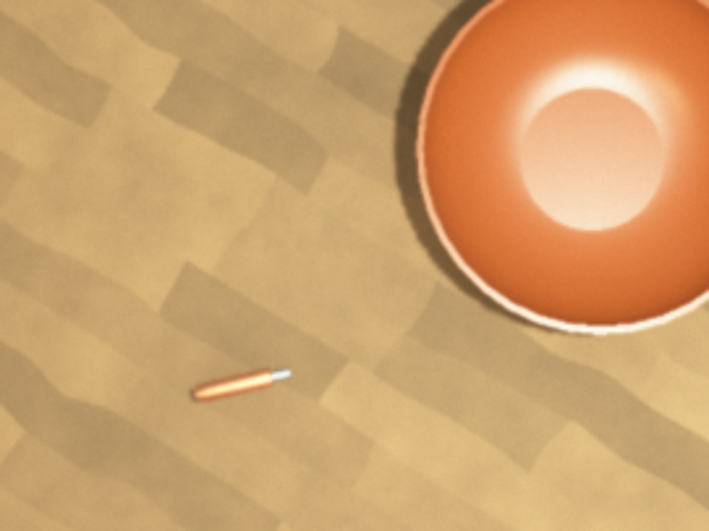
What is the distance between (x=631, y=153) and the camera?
1300 mm

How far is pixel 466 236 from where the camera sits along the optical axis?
4.185ft

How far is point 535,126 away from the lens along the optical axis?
4.269 ft

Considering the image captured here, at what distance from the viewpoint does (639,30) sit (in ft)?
4.237

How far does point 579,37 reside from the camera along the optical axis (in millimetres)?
1296

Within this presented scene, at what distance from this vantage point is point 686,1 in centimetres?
126.7

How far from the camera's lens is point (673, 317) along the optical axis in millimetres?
1248

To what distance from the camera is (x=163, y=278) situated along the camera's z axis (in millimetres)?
1300

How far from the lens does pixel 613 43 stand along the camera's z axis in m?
1.297
